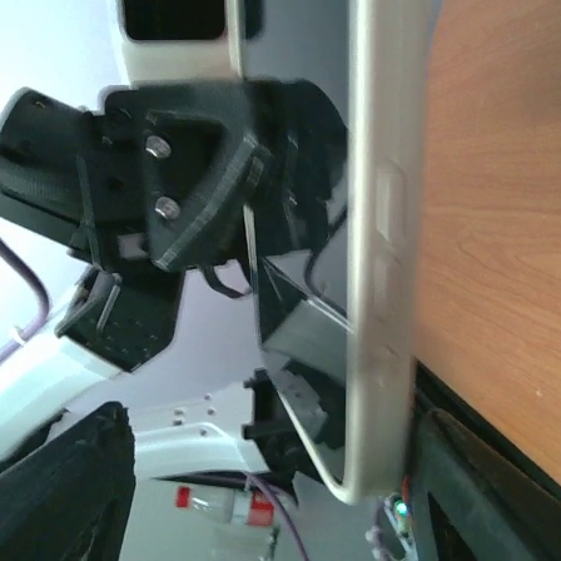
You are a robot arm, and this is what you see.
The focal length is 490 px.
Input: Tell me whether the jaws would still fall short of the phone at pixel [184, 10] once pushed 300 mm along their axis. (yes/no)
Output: No
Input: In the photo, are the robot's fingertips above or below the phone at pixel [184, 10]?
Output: Below
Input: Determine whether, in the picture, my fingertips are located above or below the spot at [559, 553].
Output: Above
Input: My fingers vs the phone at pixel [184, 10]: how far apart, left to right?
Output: Left by 3.5 cm
